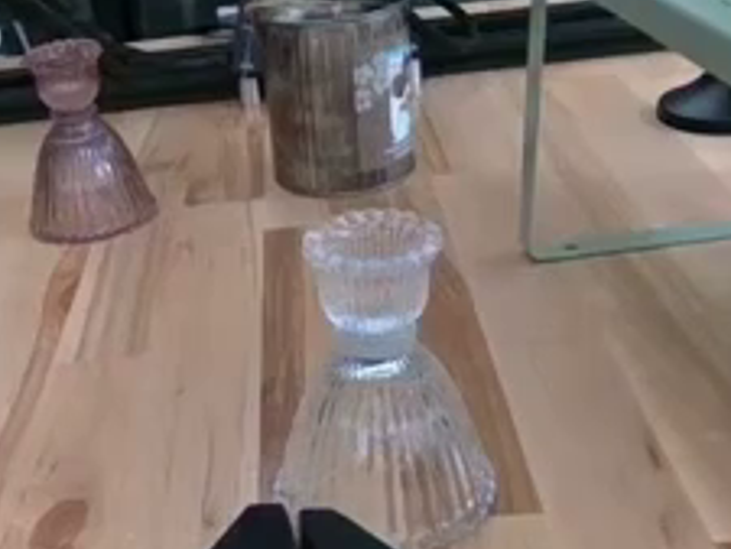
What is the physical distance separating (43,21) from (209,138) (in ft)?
0.518

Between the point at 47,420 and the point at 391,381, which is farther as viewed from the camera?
the point at 47,420

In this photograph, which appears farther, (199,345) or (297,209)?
(297,209)

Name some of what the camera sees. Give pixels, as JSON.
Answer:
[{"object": "clear glass holder", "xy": [381, 397]}]

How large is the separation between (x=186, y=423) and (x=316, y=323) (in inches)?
3.40

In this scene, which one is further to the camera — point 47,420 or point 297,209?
point 297,209

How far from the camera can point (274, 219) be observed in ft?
1.810

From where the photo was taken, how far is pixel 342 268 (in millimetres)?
301

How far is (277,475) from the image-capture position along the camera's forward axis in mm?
359

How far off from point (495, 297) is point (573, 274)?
0.039 meters

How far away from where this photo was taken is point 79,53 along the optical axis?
0.543 m

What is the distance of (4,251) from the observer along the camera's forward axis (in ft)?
1.777

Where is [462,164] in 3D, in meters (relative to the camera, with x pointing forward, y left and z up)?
(0.600, -0.050, 0.059)

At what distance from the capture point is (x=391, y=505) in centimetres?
33.2

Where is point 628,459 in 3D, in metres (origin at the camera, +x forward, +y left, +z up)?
(0.361, -0.085, -0.062)

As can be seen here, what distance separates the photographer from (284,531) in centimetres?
9.6

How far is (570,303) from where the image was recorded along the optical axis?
0.457m
